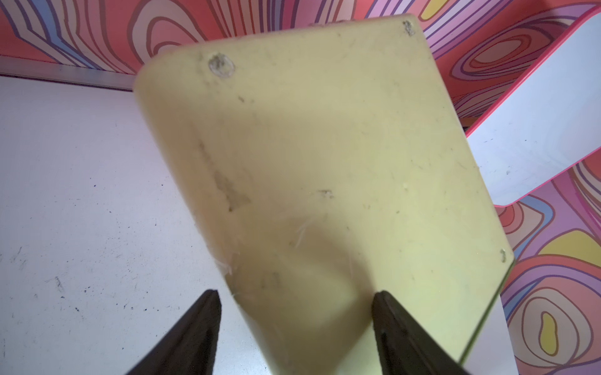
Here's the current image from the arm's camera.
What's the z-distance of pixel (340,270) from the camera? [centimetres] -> In this image, the depth of pixel (340,270) is roughly 9.0 centimetres.
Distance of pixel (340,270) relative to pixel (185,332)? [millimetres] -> The real-world distance between pixel (185,332) and pixel (340,270) is approximately 60 millimetres.
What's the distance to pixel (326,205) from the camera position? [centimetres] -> Seen from the camera, pixel (326,205) lies at a depth of 9.3 centimetres.
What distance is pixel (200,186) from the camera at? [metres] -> The camera sees pixel (200,186) at a depth of 0.074 metres.
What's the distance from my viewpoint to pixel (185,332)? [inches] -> Seen from the camera, pixel (185,332) lies at a depth of 2.7 inches.
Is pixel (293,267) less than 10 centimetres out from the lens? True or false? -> True.
